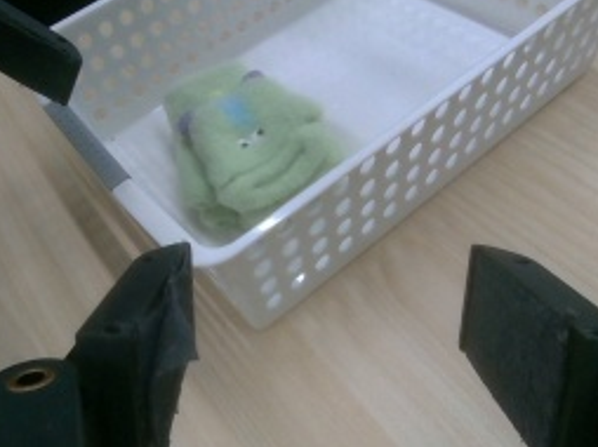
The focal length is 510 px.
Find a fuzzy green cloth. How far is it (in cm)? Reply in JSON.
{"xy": [255, 144], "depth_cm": 27.0}
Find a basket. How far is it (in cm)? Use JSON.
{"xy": [429, 50], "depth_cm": 35.2}
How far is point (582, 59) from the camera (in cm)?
29.4
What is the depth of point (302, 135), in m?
0.255
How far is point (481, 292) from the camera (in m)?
0.094
